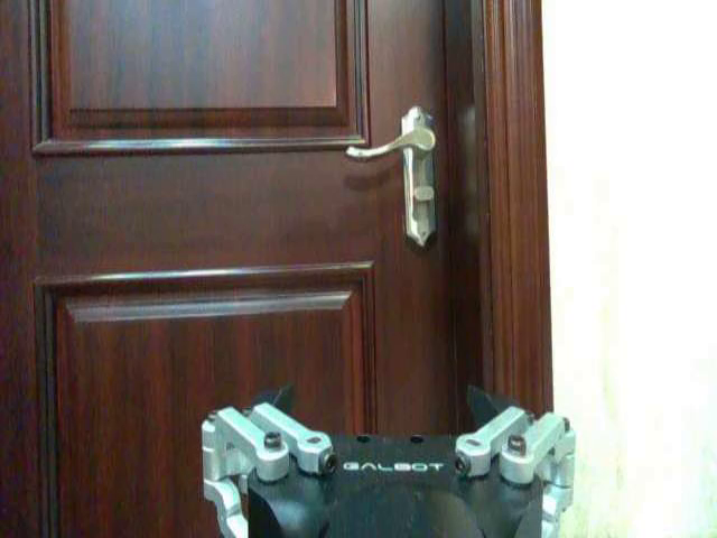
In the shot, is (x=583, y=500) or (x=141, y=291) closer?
(x=583, y=500)

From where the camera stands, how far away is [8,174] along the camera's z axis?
484mm

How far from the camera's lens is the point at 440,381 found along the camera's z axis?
531 mm

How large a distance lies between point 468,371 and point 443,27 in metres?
0.37

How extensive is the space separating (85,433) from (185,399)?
0.14 meters

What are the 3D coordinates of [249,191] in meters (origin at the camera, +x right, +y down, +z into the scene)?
(-0.160, -0.086, 0.511)

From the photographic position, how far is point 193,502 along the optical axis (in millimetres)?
506

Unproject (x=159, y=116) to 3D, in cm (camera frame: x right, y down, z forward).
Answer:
(-28.2, -16.3, 50.3)

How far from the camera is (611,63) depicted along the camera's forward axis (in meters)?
0.45

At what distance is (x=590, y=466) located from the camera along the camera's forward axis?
44.3cm

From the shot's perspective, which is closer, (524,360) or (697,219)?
(524,360)

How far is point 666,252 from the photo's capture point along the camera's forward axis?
45.5cm

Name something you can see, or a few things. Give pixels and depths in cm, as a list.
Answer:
- door handle [409,169]: 51.6 cm

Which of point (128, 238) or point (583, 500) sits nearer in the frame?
point (583, 500)

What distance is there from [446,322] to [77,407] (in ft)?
1.69

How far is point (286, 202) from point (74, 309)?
30.5 cm

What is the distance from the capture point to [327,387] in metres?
0.52

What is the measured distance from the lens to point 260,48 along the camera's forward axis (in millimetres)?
516
